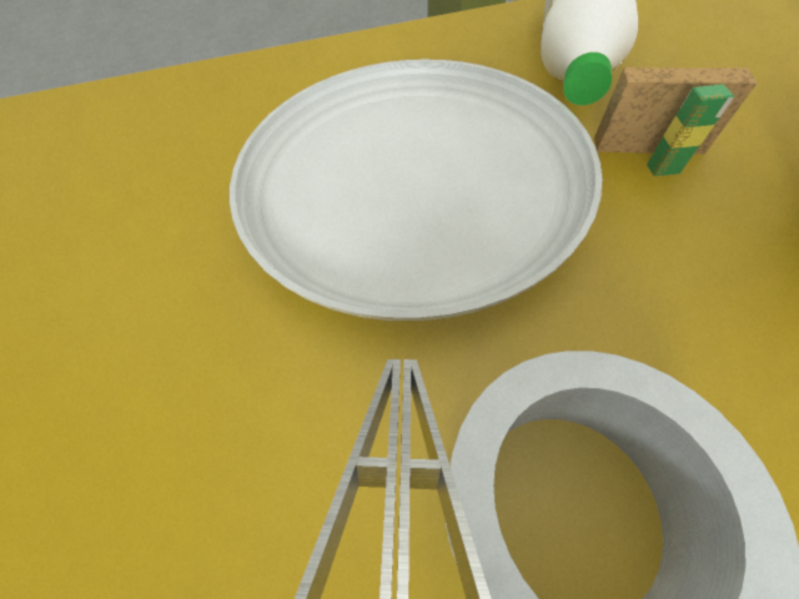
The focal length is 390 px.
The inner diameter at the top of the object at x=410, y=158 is 23.0 cm.
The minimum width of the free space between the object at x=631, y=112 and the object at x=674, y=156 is 0.9 cm.
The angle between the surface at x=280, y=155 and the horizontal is 23°.
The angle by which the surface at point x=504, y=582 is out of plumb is 90°.
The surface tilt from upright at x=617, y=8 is 54°.
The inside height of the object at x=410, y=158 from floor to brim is 1.7 cm.
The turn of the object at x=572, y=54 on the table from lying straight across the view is 76°.
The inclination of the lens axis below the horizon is 59°.
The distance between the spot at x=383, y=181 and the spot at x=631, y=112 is 16.7 cm.
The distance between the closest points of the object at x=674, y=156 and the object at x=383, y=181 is 4.5 cm.
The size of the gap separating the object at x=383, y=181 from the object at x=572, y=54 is 0.6 cm.
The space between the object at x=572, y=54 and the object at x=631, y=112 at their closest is 1.0 cm.
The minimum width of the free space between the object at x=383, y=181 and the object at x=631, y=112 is 1.7 cm.
